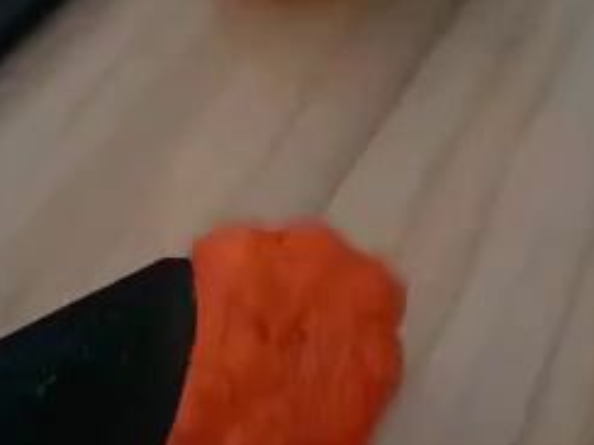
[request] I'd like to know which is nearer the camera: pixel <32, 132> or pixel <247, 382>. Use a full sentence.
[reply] From the camera's viewpoint, the closer of pixel <32, 132> and pixel <247, 382> is pixel <247, 382>.
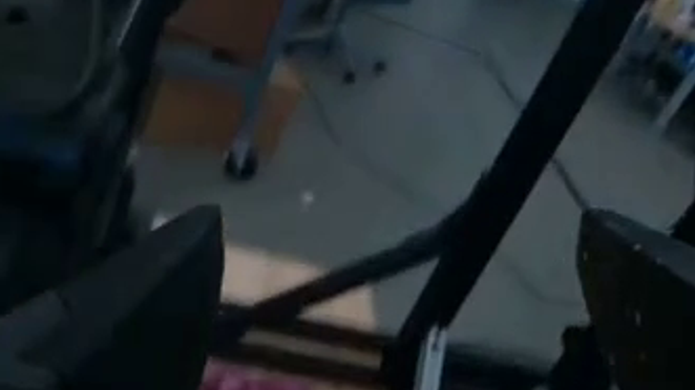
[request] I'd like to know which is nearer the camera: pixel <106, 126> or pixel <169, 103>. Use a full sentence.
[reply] From the camera's viewpoint, the closer of pixel <106, 126> and pixel <169, 103> is pixel <106, 126>.
